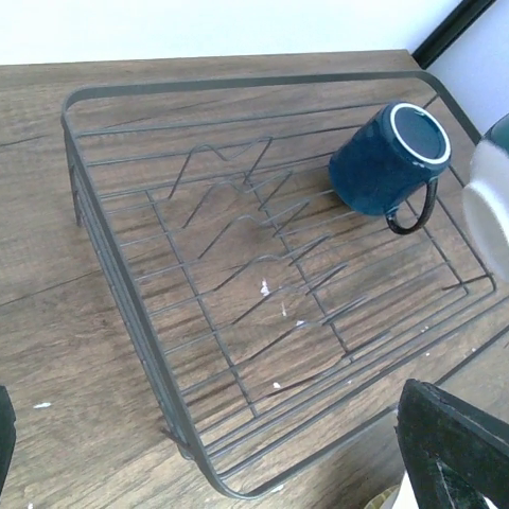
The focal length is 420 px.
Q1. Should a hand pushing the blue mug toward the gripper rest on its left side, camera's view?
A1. no

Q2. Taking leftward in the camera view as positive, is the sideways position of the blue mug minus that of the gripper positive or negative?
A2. negative

